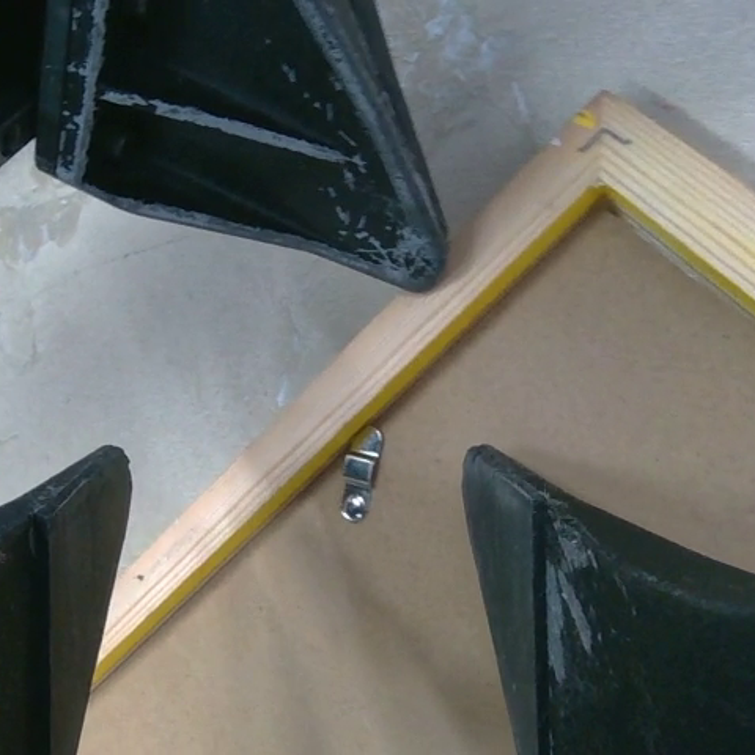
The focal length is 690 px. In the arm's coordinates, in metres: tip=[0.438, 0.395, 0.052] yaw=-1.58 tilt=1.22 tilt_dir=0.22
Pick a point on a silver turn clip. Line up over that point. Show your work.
Silver turn clip: pixel (367, 447)
Where the gripper would land: (349, 472)
Error right in the picture ≈ 0.005 m
Error up in the picture ≈ 0.006 m
Picture right, in the arm's axes = (cos(yaw), sin(yaw)) = (cos(-1.58), sin(-1.58)) = (-0.009, -1.000)
Picture up, in the arm's axes = (-sin(yaw), cos(yaw)) = (1.000, -0.009)
Move = error right · picture right + error up · picture up = 0.005 · (-0.009, -1.000) + 0.006 · (1.000, -0.009) = (0.006, -0.005) m
Goal = tip + move = (0.438, 0.395) + (0.006, -0.005) = (0.444, 0.390) m
Distance to move = √(0.006² + (-0.005)²) = 0.008 m
Lined up to begin with (within 0.02 m)? 0.008 < 0.02, so yes
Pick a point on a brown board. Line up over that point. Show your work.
Brown board: pixel (617, 378)
Where the gripper would land: (349, 472)
Error right in the picture ≈ 0.064 m
Error up in the picture ≈ 0.015 m
Picture right, in the arm's axes = (cos(yaw), sin(yaw)) = (cos(-1.58), sin(-1.58)) = (-0.009, -1.000)
Picture up, in the arm's axes = (-sin(yaw), cos(yaw)) = (1.000, -0.009)
Move = error right · picture right + error up · picture up = 0.064 · (-0.009, -1.000) + 0.015 · (1.000, -0.009) = (0.014, -0.064) m
Goal = tip + move = (0.438, 0.395) + (0.014, -0.064) = (0.452, 0.331) m
Distance to move = √(0.014² + (-0.064)²) = 0.066 m
Lined up to begin with (within 0.02 m)? 0.066 ≥ 0.02, so no
